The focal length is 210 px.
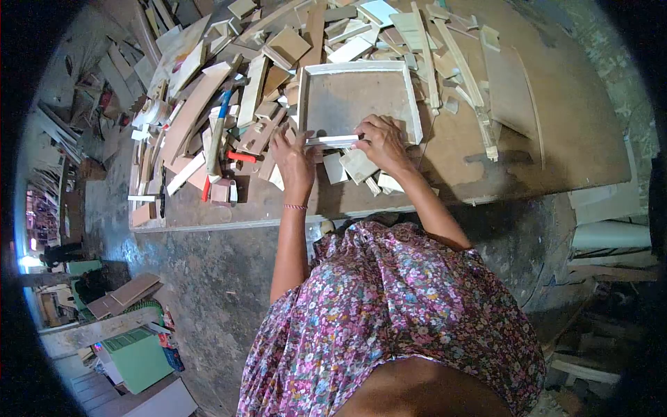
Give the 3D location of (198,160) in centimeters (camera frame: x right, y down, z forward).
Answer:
(-40.0, -13.0, 49.3)

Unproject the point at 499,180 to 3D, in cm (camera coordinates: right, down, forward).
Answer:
(40.1, -6.8, 42.6)

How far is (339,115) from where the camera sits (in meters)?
0.41

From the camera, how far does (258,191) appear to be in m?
0.49

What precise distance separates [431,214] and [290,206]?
238mm

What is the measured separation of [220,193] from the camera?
1.559 ft

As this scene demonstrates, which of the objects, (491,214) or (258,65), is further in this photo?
(491,214)

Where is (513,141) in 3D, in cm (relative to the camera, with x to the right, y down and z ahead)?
(47.3, -17.9, 42.3)

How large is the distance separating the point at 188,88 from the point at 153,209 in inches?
19.14

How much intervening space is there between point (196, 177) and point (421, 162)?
600 mm

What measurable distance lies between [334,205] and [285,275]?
0.18 meters

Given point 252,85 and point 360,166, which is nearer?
point 360,166

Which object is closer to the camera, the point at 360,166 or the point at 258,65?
the point at 360,166

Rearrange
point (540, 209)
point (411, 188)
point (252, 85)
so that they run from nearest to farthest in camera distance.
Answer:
point (411, 188) < point (252, 85) < point (540, 209)

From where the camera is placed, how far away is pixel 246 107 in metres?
0.47

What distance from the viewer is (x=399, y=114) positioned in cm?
40.0

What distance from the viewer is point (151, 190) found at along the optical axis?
2.008ft

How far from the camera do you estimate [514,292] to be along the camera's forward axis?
1.16 m

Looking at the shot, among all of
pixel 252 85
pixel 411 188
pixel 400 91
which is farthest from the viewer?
pixel 252 85

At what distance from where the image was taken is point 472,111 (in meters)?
0.44

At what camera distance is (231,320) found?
1.53 meters

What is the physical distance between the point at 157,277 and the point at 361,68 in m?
2.96

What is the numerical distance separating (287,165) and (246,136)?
21.3cm
